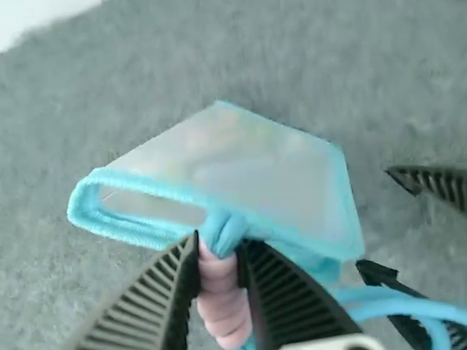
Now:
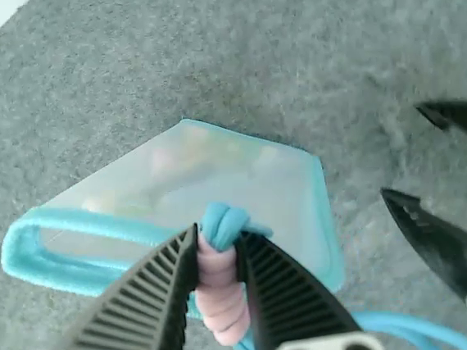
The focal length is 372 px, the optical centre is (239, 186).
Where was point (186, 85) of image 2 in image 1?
[238, 99]
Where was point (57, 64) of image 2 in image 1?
[124, 54]
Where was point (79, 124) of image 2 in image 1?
[129, 111]
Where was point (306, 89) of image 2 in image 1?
[350, 125]
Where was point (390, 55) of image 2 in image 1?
[432, 112]
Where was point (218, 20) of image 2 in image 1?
[280, 50]
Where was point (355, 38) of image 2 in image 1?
[403, 91]
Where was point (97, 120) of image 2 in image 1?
[147, 111]
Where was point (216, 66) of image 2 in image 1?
[270, 89]
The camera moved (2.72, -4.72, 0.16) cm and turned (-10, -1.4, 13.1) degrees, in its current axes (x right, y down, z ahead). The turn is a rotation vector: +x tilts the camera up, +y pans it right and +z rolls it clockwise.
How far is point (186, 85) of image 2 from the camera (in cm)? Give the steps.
In image 1: (238, 99)
Lens distortion: small
With the camera's turn undone = (238, 99) rotated by (10, 1.4, -13.1) degrees = (219, 29)
Disparity in y = 29 - 85 = -56 px
Pixels from centre = 29 - 186 = -157 px
Depth = (focal length × move down - pixels from centre × move ahead) / disparity = (372 × (-4.72) - (-157) × 0.16) / (-56) = (-1755.84 - (-25.12)) / (-56) = -1730.72 / (-56) = 30.9 cm
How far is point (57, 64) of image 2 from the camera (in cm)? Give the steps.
In image 1: (124, 54)
Lens distortion: small
With the camera's turn undone = (124, 54) rotated by (10, 1.4, -13.1) degrees = (89, 9)
Disparity in y = 9 - 64 = -55 px
Pixels from centre = 9 - 186 = -177 px
Depth = (focal length × move down - pixels from centre × move ahead) / disparity = (372 × (-4.72) - (-177) × 0.16) / (-55) = (-1755.84 - (-28.32)) / (-55) = -1727.52 / (-55) = 31.4 cm
